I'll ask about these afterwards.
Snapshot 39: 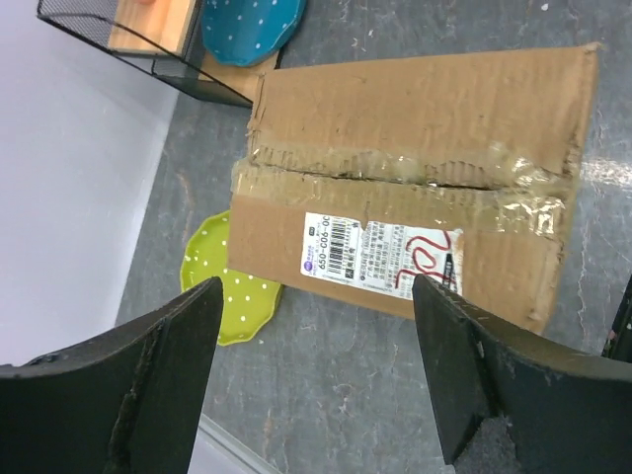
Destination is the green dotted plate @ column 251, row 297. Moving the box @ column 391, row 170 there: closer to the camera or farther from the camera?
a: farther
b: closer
a
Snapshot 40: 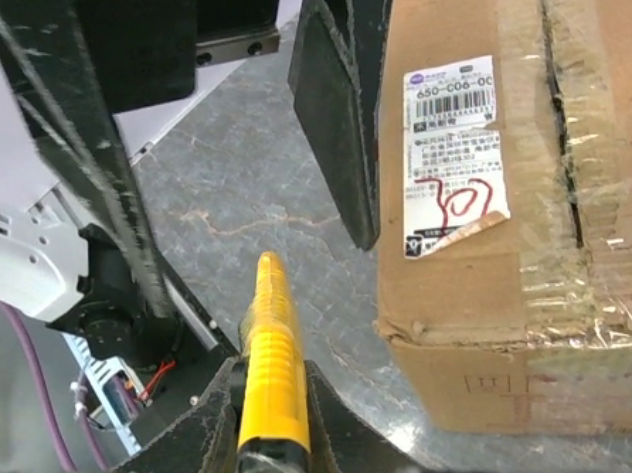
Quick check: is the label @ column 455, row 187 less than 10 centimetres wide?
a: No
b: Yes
b
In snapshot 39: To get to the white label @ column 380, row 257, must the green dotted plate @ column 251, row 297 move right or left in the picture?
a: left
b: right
b
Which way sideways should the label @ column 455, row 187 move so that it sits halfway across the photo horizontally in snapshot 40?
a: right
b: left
b
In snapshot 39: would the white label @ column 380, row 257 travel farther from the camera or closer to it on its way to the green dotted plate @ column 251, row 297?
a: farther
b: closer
a
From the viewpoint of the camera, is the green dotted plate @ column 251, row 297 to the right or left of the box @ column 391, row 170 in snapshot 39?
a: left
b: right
a
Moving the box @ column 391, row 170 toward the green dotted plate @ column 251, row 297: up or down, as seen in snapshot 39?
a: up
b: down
b
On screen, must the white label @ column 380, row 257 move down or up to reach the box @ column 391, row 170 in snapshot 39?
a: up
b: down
a
